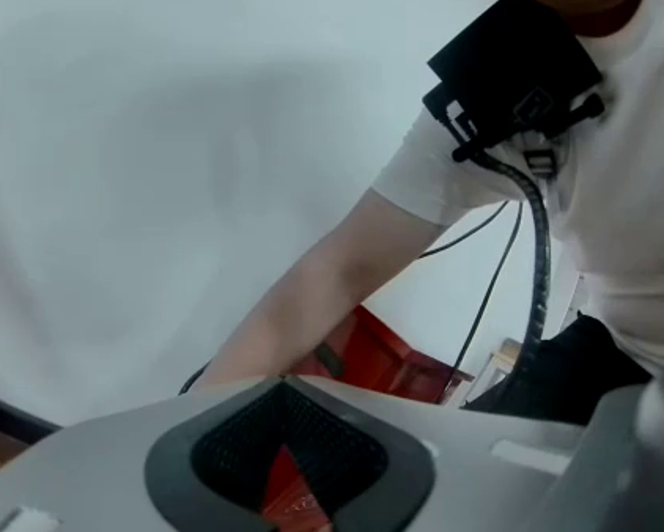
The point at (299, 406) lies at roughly 3.5 inches from the camera.
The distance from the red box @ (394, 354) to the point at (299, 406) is 6.8 inches.
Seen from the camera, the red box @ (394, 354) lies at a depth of 9.5 inches.
